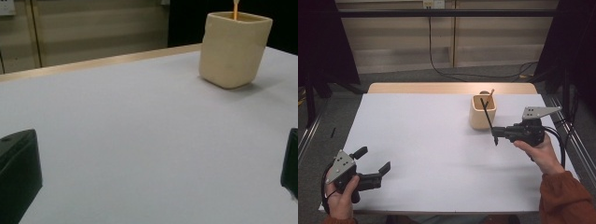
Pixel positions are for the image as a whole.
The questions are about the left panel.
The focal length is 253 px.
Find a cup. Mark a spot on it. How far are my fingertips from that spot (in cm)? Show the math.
Where the fingertips would meet: pixel (158, 136), depth: about 11.2 cm
Cup: pixel (235, 50), depth: about 38.6 cm
Forward = object depth - fingertip depth = 38.6 - 11.2 = 27.4 cm
Right of the fingertips: about 14.5 cm
Down from the fingertips: about -11.5 cm
Distance = sqrt(forward^2 + right^2 + down^2) = sqrt(27.4^2 + 14.5^2 + (-11.5)^2) = 33.1 cm
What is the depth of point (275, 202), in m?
0.22
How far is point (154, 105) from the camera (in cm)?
36.8
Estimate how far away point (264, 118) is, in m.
0.35
